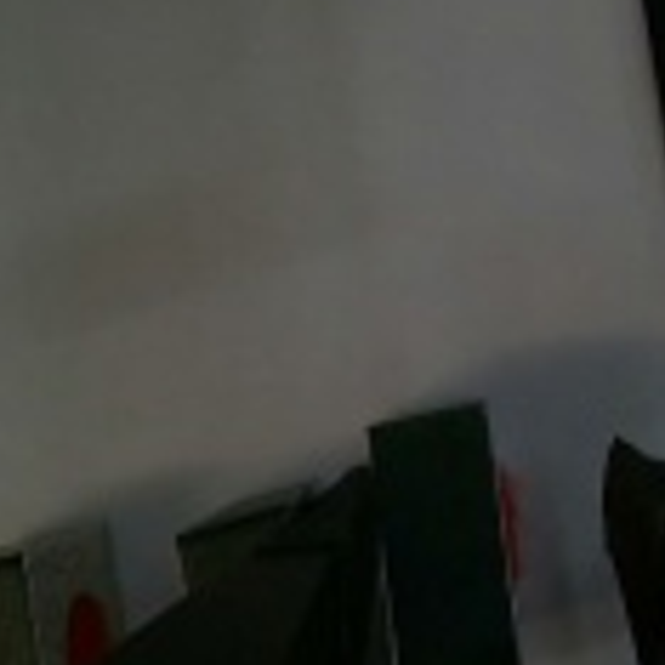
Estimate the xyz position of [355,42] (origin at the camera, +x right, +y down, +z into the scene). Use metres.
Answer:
(0.005, -0.045, 0.189)

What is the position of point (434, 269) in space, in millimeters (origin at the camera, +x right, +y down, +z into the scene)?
(22, -10, 185)

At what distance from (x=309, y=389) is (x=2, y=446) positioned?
66 mm

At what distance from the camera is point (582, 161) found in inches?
7.10

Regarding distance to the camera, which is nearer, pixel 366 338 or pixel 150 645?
pixel 150 645

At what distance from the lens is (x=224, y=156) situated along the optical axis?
193 millimetres

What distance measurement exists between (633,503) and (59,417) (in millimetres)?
124

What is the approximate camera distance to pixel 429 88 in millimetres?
186

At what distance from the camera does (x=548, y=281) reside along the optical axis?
0.18 m

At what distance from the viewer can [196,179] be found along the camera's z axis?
19.3 cm

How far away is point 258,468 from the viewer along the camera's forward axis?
188mm

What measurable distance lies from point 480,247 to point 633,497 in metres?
0.07

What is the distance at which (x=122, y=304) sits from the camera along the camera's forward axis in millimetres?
195

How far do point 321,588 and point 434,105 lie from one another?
0.10 m

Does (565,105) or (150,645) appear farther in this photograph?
(565,105)

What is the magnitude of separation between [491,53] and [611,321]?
0.05 metres

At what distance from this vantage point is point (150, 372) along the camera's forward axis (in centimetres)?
19.3

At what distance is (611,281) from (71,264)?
113 mm

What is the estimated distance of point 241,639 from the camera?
93 mm

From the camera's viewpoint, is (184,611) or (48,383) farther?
(48,383)

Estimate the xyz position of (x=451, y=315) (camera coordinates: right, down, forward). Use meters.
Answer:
(0.025, -0.003, 0.183)
